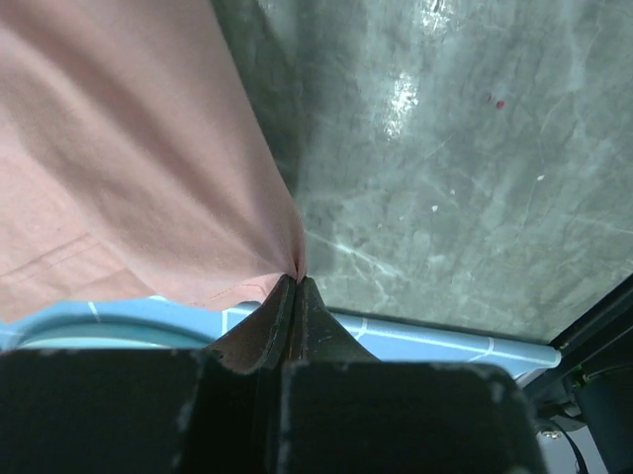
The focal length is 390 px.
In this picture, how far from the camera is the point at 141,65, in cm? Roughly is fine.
13cm
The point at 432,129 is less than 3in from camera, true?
no
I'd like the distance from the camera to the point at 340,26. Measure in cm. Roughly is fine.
12cm
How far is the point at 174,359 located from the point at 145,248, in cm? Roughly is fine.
16cm
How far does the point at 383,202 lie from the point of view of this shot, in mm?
175mm
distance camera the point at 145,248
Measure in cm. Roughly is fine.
18cm
